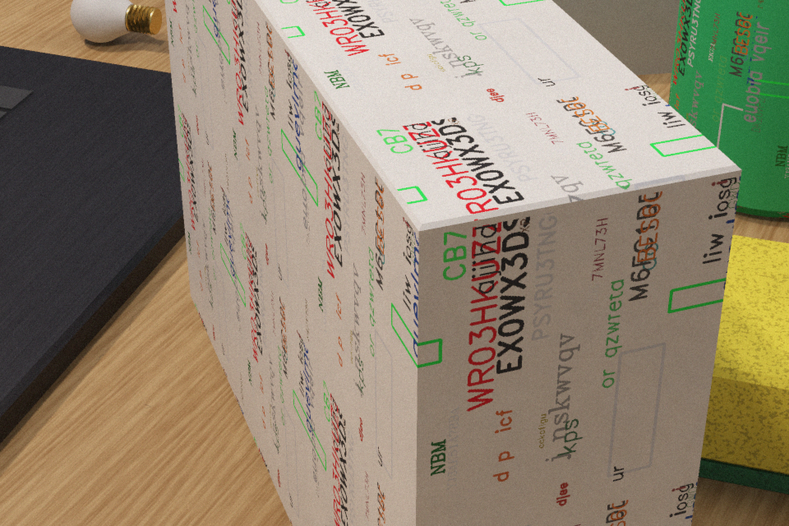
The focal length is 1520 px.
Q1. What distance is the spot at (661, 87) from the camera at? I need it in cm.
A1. roughly 62.4 cm

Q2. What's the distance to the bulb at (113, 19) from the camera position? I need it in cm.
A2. roughly 64.6 cm

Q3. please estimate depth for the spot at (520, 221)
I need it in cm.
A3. roughly 25.9 cm

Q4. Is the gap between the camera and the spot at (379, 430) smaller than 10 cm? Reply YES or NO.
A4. NO

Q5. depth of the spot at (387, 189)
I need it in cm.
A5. roughly 26.5 cm

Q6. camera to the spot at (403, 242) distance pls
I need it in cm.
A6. roughly 26.2 cm

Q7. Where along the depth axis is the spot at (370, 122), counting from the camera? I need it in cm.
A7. roughly 28.3 cm

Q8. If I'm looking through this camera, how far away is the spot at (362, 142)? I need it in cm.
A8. roughly 27.7 cm

